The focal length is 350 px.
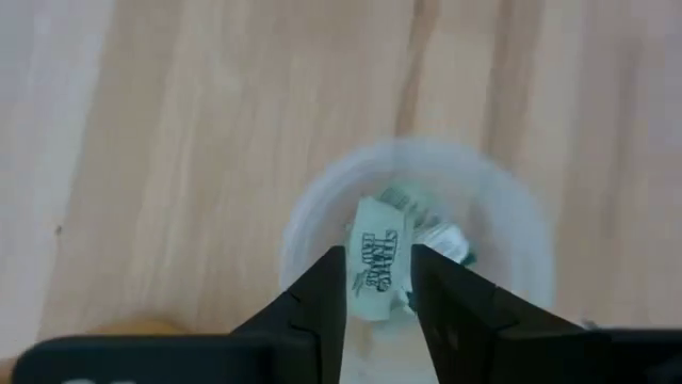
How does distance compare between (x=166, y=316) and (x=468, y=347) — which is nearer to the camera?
(x=468, y=347)

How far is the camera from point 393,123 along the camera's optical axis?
189 mm

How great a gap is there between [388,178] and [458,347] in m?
0.121

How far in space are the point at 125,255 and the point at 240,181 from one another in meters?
0.080

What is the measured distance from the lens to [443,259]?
93mm

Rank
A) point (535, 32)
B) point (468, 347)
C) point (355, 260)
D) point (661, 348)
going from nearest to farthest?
point (661, 348)
point (468, 347)
point (355, 260)
point (535, 32)

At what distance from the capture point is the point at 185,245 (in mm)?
194

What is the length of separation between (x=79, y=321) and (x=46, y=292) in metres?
0.027

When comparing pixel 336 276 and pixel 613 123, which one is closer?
pixel 336 276

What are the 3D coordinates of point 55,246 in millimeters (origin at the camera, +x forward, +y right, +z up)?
(201, -170, -30)

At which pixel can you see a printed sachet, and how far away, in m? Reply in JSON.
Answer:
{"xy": [374, 267], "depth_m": 0.159}

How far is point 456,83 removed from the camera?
18.7cm

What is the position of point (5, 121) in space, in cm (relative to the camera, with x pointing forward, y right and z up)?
(21.0, -20.8, 4.6)

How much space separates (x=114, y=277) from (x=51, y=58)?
0.142 metres

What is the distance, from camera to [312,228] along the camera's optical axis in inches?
7.40

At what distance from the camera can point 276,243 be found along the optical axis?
189 millimetres

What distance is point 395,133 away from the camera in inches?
7.40

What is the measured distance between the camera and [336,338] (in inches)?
3.13
